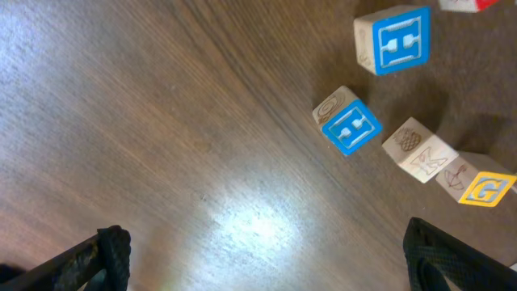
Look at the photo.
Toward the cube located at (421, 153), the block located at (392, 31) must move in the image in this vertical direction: down.
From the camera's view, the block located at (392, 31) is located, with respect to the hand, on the right.
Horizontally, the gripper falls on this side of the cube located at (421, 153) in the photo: left
